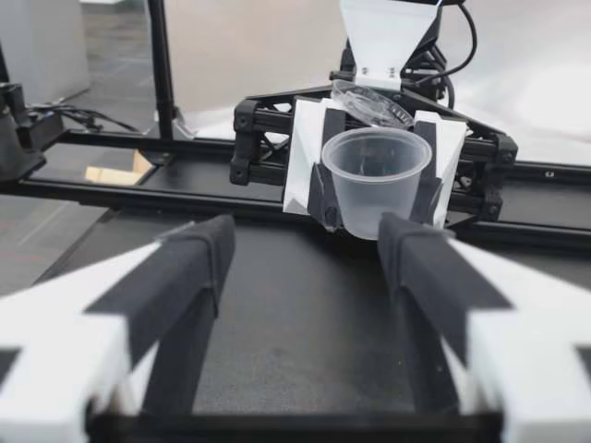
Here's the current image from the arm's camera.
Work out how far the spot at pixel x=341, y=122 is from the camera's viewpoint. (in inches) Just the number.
12.7
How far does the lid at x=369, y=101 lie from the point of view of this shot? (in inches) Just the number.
13.4
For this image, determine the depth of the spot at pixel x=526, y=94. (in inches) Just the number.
33.8
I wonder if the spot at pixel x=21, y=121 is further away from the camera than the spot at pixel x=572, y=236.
yes
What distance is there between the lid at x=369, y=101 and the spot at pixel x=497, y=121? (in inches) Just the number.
24.0
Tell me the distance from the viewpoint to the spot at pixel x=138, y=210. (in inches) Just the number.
28.7
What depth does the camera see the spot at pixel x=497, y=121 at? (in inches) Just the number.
34.7
